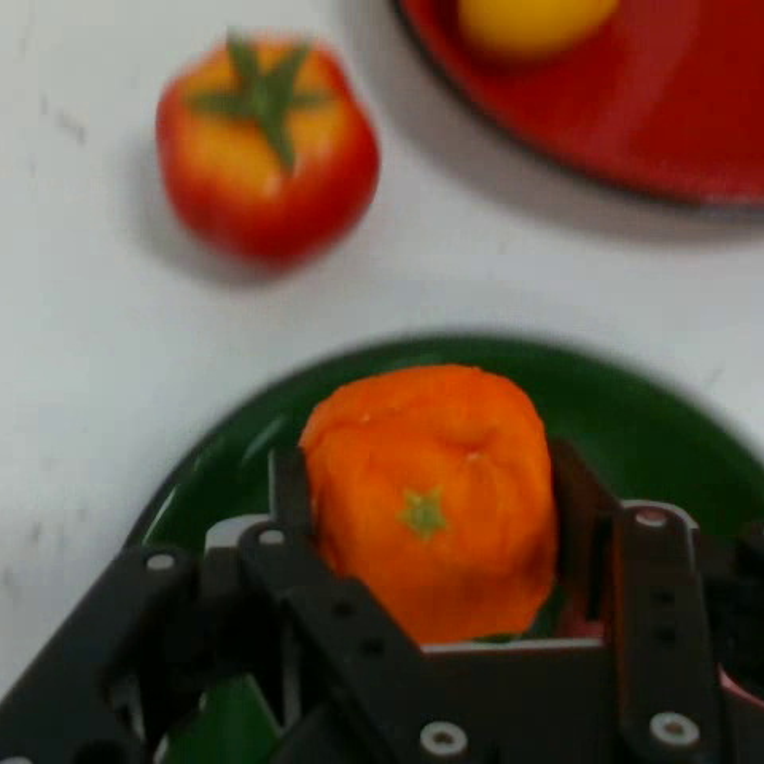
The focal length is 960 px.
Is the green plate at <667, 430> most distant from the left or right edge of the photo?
left
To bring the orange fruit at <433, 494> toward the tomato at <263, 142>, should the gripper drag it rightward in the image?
no
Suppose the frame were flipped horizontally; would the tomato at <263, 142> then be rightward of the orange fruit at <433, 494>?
yes
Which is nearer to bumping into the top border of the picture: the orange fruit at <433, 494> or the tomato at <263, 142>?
the tomato
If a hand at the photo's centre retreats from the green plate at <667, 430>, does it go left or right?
left
